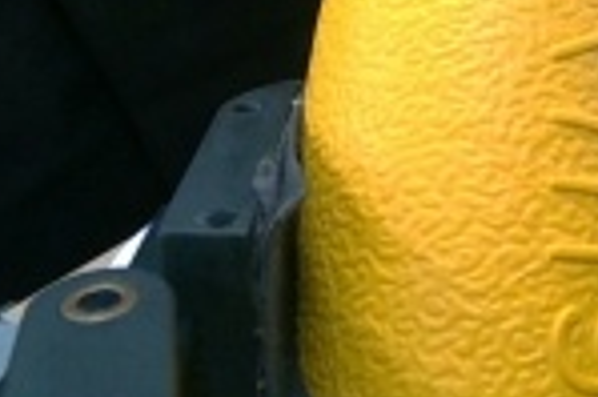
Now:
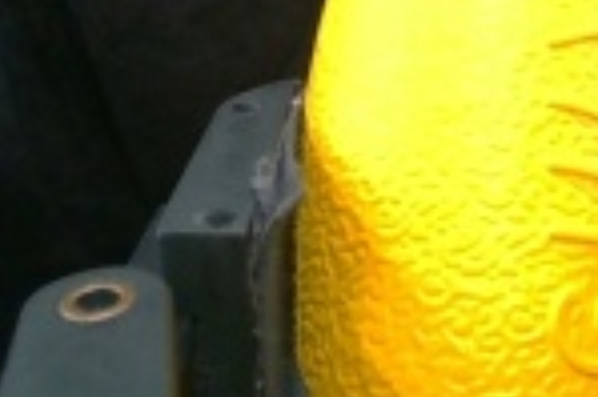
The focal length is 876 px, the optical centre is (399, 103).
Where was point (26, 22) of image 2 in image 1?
out of view
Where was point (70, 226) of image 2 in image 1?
out of view
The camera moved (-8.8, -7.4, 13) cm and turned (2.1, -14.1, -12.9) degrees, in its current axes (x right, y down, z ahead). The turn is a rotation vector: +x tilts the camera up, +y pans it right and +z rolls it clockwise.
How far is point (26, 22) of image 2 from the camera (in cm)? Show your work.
In image 1: out of view, so can't triangulate
Depth ~ 115.7 cm
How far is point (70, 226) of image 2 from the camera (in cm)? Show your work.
In image 1: out of view, so can't triangulate
Depth ~ 127.2 cm
